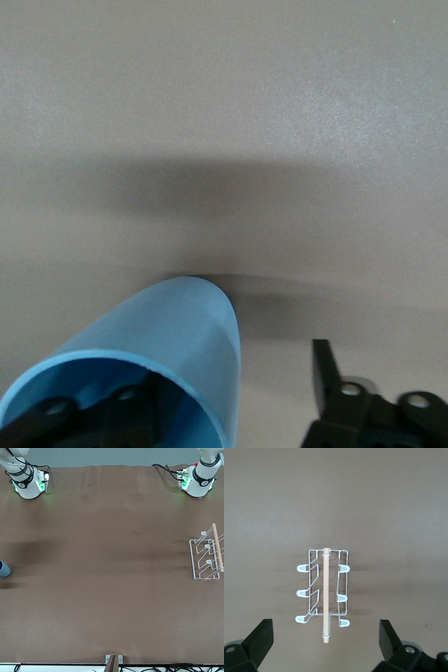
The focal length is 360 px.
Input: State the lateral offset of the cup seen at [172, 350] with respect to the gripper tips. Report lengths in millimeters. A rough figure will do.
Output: left: 24
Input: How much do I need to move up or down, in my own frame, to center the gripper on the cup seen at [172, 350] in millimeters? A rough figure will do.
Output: up: 22
